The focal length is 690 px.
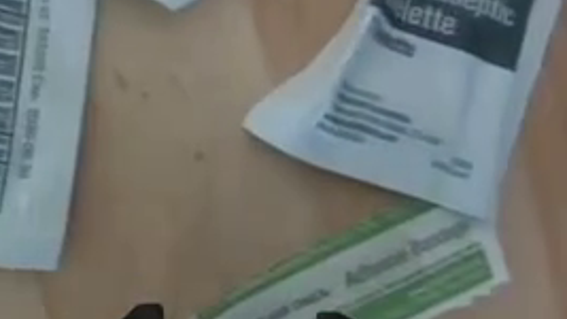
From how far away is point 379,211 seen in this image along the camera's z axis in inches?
4.85

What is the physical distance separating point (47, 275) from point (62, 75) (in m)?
0.031

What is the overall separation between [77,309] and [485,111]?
0.257ft

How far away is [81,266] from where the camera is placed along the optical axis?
0.346 feet

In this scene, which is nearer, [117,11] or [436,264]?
[117,11]

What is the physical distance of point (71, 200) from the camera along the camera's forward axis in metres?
0.105

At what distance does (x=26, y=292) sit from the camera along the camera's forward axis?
102 millimetres

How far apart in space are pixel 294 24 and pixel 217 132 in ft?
0.072

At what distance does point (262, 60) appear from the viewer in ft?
0.377

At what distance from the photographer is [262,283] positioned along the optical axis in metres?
0.116

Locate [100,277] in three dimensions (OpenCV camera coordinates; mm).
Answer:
(-29, 19, 107)

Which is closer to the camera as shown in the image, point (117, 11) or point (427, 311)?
point (117, 11)

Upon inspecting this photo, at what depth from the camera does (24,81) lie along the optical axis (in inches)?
3.98

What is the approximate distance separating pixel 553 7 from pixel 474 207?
3.8cm

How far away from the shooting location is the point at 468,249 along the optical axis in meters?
0.129

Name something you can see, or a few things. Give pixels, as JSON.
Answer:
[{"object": "green-and-white strip", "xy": [353, 309]}]

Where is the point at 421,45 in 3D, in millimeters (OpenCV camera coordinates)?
(23, -19, 123)
